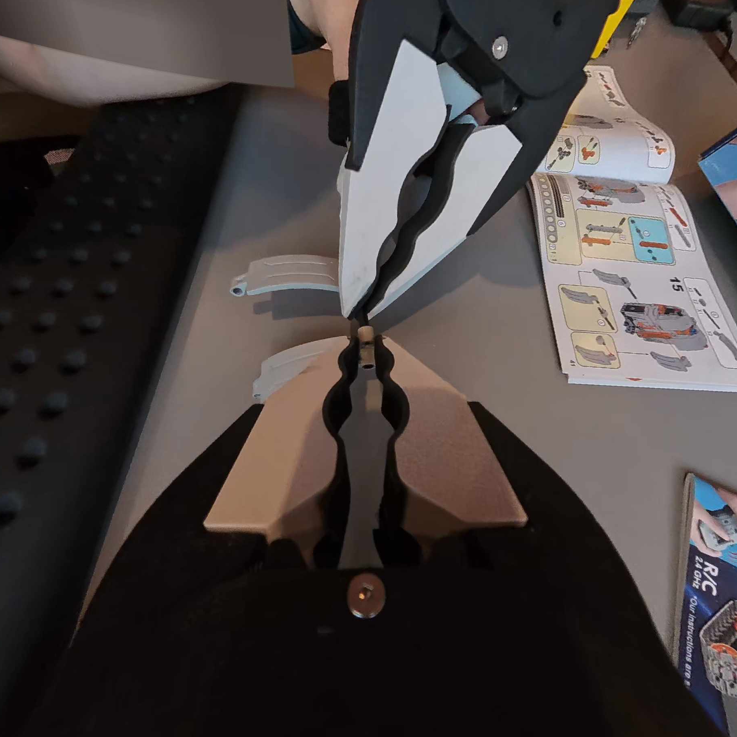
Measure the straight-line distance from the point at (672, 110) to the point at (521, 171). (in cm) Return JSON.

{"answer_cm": 34.0}

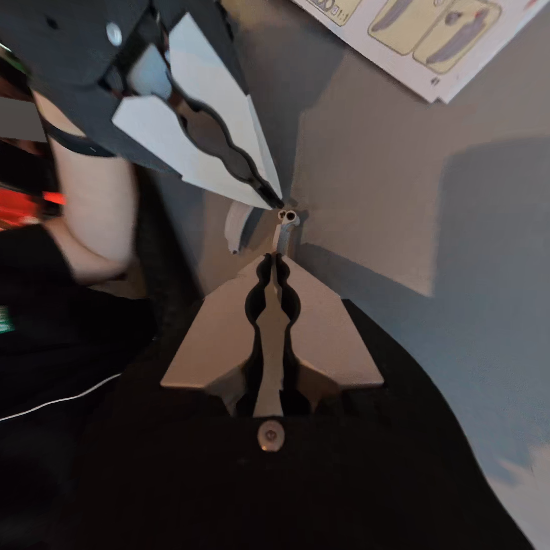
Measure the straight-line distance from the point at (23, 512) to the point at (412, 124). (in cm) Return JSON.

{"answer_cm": 37.3}

